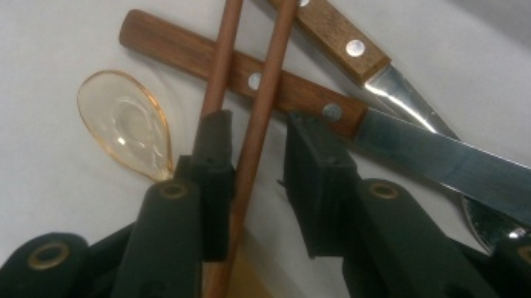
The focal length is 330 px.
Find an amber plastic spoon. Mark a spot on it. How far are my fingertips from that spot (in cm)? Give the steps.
Where the fingertips would meet: pixel (254, 133), depth ≈ 11.2 cm
Amber plastic spoon: pixel (126, 120), depth ≈ 13.5 cm
Forward = object depth - fingertip depth = 13.5 - 11.2 = 2.3 cm
Right of the fingertips ≈ -5.0 cm
Down from the fingertips ≈ -0.4 cm
Distance = √(forward² + right² + down²) = √(2.3² + (-5.0)² + (-0.4)²) = 5.5 cm
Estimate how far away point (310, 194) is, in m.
0.07
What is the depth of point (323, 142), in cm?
7.7
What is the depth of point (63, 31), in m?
0.15
